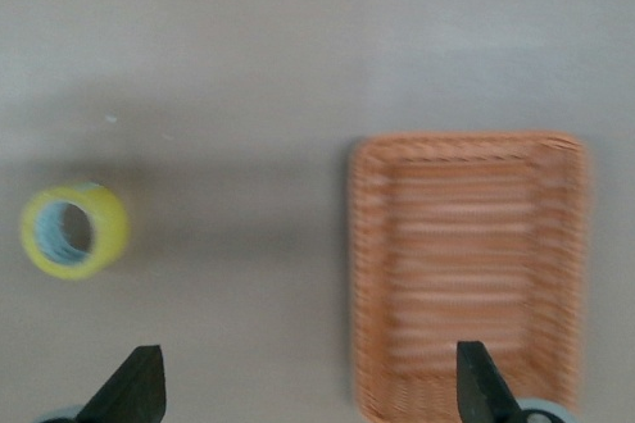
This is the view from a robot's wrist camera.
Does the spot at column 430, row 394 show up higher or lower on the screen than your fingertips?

lower

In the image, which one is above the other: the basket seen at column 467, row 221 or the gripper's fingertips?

the basket seen at column 467, row 221

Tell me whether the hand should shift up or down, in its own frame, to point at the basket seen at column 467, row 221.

down

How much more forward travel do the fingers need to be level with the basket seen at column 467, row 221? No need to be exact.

~41 cm

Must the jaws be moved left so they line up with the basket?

no

